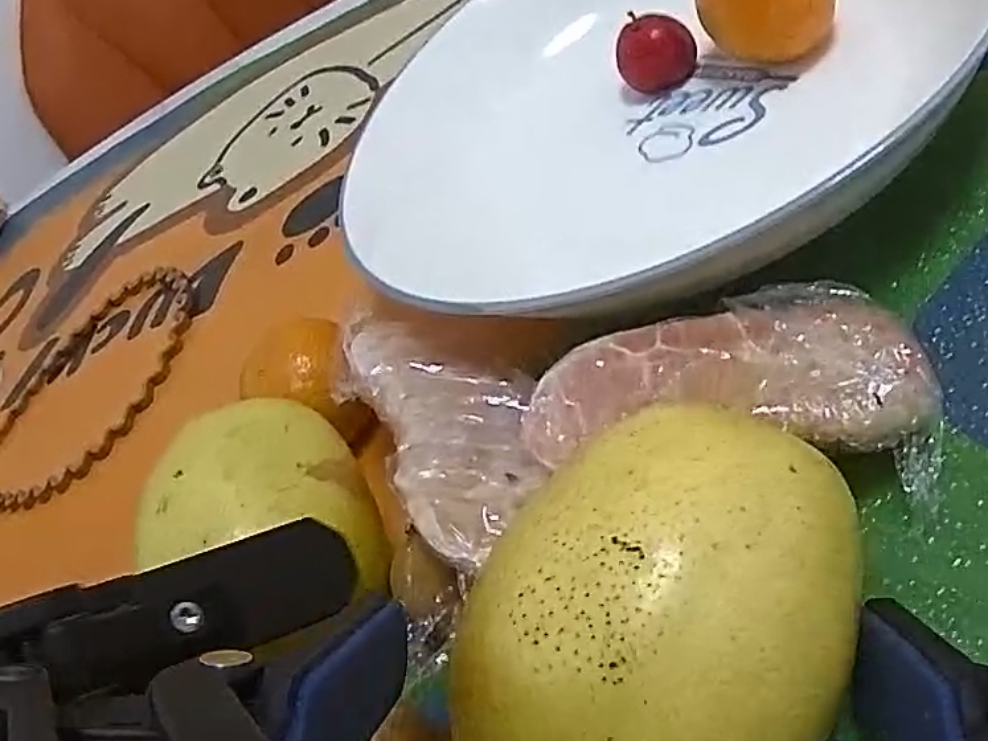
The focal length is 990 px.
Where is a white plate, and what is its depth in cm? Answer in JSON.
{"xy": [513, 179], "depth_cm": 30.1}
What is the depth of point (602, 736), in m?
0.111
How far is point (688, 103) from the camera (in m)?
0.289
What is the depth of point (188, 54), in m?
1.077
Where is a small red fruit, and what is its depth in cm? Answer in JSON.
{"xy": [652, 53], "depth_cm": 29.2}
